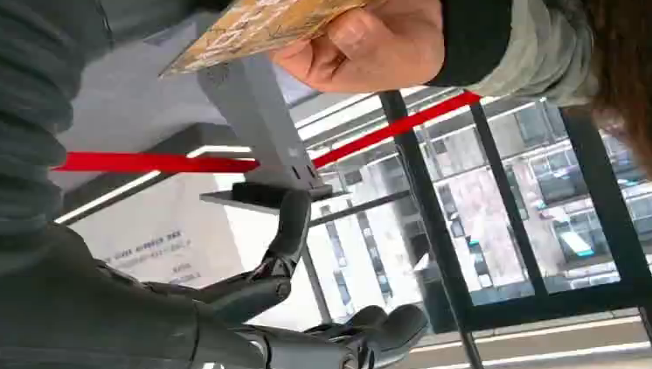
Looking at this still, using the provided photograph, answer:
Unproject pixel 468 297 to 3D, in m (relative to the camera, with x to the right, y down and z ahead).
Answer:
(1.321, 1.052, 3.490)

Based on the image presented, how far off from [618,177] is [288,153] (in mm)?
3000

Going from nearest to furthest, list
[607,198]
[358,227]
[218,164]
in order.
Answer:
[218,164], [607,198], [358,227]

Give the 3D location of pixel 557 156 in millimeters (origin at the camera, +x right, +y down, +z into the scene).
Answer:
(1947, -230, 3216)

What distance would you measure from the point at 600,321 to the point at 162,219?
4.07 m

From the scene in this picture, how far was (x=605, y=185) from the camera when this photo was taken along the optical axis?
2983 mm

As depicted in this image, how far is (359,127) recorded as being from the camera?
12.974ft

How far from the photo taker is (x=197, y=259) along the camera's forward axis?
3.50 m

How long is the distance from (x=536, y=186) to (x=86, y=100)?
11.363ft

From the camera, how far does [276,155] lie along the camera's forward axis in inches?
47.58

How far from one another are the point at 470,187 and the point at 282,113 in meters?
2.61

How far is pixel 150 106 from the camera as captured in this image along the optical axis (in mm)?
2688

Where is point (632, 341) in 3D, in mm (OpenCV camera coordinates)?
(2533, 1301, 3114)

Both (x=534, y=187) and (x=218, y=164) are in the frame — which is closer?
(x=218, y=164)

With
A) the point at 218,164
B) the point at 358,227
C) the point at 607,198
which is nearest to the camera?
the point at 218,164

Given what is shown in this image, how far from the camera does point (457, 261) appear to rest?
352.8cm

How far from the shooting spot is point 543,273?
3247 millimetres

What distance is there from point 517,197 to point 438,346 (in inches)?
64.36

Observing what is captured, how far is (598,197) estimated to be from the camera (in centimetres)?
300.6

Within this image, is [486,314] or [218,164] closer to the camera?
[218,164]

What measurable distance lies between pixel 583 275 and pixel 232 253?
298.4cm

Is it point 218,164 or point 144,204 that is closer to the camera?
point 218,164

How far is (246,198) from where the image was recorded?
118.3cm
